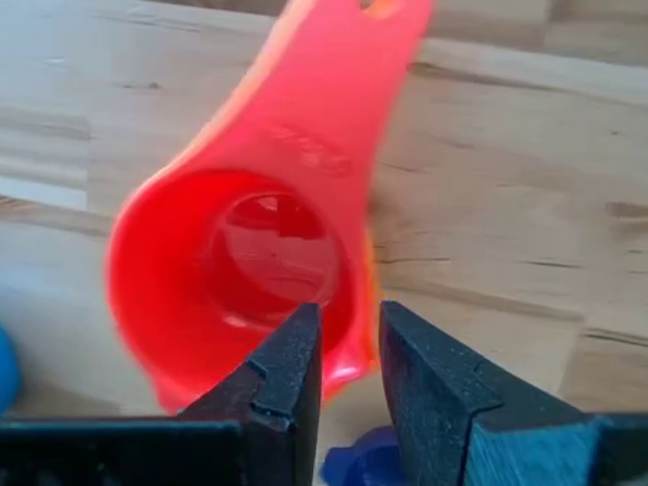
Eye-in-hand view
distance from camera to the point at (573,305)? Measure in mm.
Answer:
roughly 177 mm
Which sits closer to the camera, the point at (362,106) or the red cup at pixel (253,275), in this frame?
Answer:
the point at (362,106)
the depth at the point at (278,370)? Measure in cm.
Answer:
roughly 7.0 cm
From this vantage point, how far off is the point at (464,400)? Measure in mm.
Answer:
roughly 63 mm
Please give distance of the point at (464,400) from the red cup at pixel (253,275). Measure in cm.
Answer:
roughly 12.7 cm
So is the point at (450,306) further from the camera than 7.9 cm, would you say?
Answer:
yep
